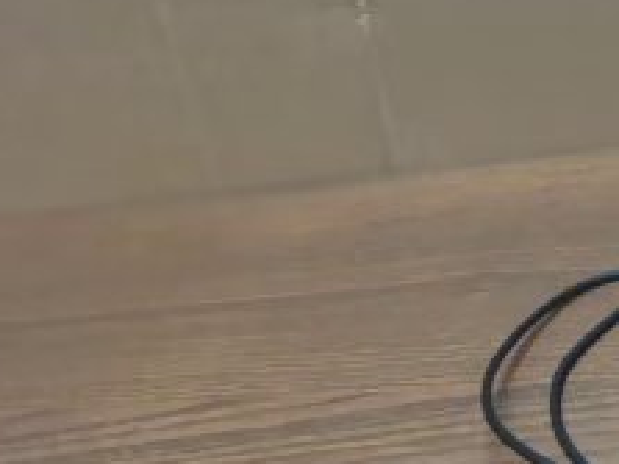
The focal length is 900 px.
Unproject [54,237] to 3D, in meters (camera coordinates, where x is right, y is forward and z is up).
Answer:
(-0.189, 0.715, -0.005)

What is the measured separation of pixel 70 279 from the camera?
0.638 meters

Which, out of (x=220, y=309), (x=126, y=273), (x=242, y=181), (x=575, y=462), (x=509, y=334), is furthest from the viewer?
(x=242, y=181)

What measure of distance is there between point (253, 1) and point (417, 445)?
36.2 centimetres

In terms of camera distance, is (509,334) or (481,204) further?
(481,204)

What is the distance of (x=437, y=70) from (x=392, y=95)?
3.7cm

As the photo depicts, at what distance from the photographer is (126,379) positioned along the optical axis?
501mm

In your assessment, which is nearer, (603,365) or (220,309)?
(603,365)

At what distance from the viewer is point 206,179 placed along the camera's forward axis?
708mm

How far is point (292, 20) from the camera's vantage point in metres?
0.630

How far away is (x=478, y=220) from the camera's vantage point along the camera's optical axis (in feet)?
1.816

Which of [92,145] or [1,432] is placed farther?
[92,145]

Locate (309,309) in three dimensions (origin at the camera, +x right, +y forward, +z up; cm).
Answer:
(0.2, 51.5, -4.4)

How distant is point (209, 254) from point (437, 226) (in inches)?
6.16

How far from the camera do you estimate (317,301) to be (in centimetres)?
51.9

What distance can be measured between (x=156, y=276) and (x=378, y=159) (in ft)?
0.580

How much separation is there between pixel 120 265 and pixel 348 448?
28.7 cm

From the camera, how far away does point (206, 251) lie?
62.2cm

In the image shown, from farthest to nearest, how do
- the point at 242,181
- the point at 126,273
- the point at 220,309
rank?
the point at 242,181 > the point at 126,273 > the point at 220,309

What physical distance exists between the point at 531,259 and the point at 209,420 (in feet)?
0.638

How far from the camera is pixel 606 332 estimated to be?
416 millimetres

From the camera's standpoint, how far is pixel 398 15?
604mm

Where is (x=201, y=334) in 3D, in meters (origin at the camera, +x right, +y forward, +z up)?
(-0.059, 0.522, -0.058)
